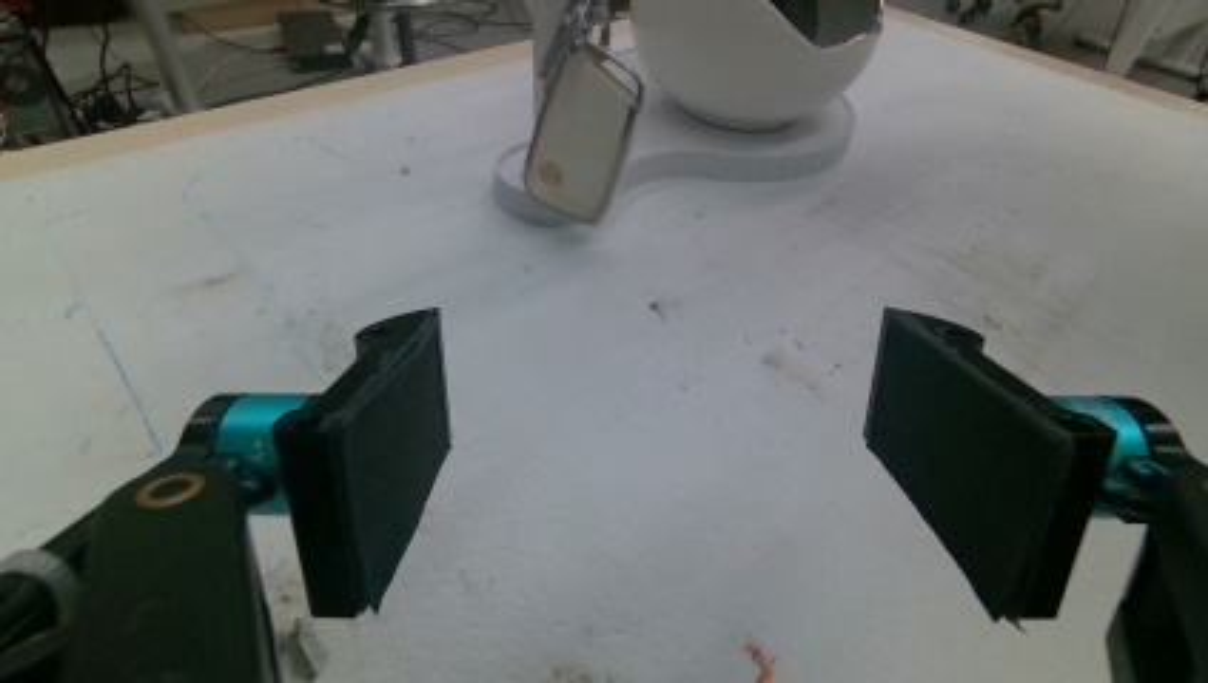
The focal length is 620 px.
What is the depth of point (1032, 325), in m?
0.266
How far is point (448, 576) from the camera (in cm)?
16.9
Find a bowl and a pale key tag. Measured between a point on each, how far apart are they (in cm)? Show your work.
Bowl: at (747, 66), depth ≈ 30.2 cm
Pale key tag: at (579, 138), depth ≈ 26.0 cm
Offset in the image plane ≈ 9.4 cm
Depth offset = 30.2 − 26.0 = 4.2 cm
Total distance = √(offset in the image plane² + depth offset²) = √(9.4² + 4.2²) = 10.3 cm
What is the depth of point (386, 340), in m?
0.093
